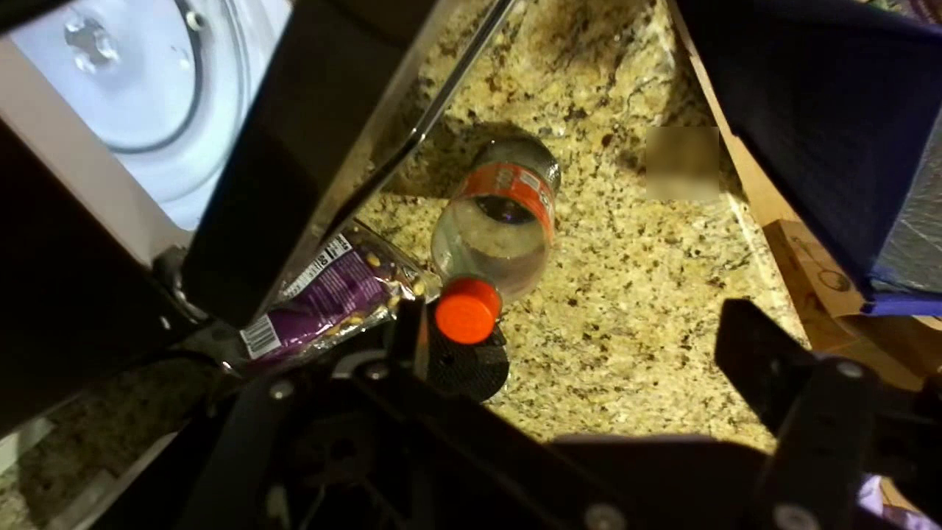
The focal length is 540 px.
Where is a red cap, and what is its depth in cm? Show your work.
Location: (469, 304)
Endpoints: (455, 341), (480, 280)
Apparent span = sqrt((480 - 455)^2 + (341 - 280)^2) = 66 px
Real span: about 3.3 cm
Distance from the camera = focal length * real span / apparent span = 540 * 3.3 / 66 = 27.0 cm
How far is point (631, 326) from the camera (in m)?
0.518
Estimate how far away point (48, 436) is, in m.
0.483
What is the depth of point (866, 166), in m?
0.306
